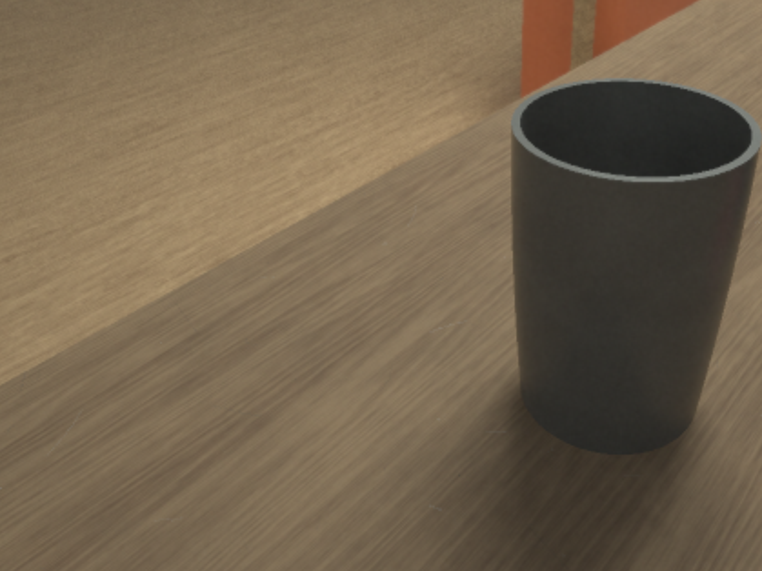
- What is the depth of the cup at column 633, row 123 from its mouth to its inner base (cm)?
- Approximately 12 cm
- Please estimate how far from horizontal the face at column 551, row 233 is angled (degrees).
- Approximately 89°
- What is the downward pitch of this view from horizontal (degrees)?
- Approximately 36°
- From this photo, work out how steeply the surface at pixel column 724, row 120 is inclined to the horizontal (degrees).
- Approximately 90°
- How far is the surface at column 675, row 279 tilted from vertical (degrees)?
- Approximately 2°
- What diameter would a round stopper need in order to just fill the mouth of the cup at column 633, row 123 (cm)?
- Approximately 8 cm
